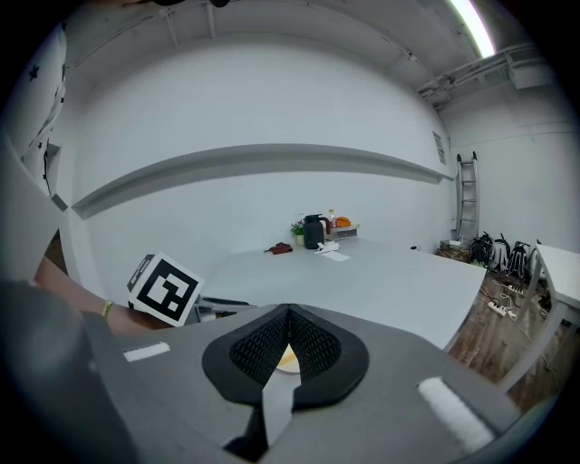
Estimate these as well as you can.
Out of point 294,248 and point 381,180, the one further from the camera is point 381,180.
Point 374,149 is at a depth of 101 centimeters.
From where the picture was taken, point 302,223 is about 99 centimeters away.
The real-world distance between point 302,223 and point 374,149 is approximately 95 centimeters.
